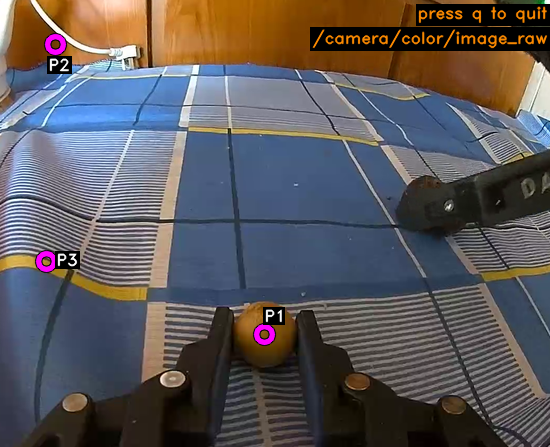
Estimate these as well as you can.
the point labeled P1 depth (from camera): 4.1 in
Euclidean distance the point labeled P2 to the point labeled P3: 17.0 in
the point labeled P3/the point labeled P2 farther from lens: The point labeled P2
